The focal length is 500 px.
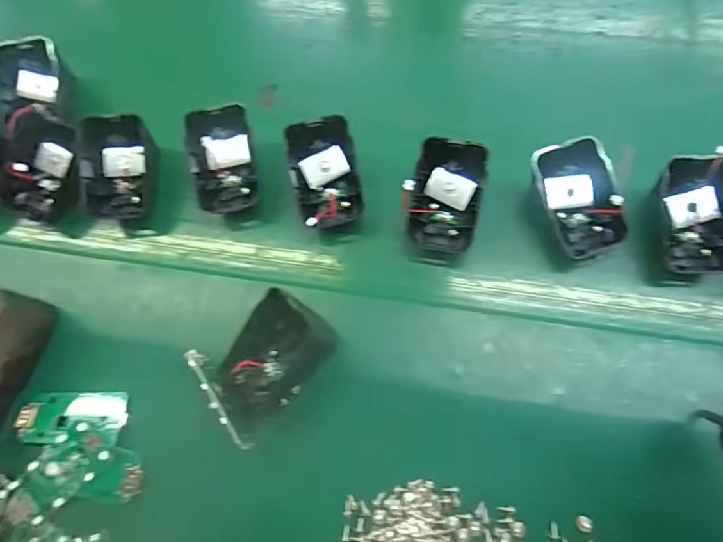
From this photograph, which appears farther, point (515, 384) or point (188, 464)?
point (188, 464)

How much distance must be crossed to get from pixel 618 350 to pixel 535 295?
0.057m

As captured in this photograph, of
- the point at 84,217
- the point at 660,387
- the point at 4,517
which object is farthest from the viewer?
the point at 84,217

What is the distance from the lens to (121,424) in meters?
0.311

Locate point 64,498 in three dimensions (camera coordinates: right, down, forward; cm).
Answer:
(-17.0, 13.1, 30.1)

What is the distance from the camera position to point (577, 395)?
0.912 ft

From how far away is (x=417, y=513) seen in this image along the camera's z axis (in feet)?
0.893

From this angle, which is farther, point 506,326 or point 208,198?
point 208,198

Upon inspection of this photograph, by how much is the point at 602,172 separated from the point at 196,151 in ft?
0.861

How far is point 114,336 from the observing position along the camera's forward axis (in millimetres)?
327

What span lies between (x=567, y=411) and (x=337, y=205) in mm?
188

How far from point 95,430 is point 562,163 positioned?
0.323 meters

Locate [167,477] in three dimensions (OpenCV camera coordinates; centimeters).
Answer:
(-11.6, 12.4, 31.0)

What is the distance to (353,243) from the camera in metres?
0.340

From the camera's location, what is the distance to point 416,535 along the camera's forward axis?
27.0 centimetres

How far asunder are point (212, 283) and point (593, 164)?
253 millimetres

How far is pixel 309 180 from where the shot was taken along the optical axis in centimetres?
33.2

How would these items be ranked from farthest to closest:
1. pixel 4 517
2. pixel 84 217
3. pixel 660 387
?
pixel 84 217 > pixel 4 517 > pixel 660 387

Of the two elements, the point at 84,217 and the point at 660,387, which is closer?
the point at 660,387

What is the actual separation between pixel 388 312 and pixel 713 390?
0.632 feet

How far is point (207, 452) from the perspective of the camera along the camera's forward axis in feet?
1.034

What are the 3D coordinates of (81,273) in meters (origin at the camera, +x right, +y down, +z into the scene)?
(-0.185, 0.001, 0.343)

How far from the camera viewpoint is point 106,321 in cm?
33.0
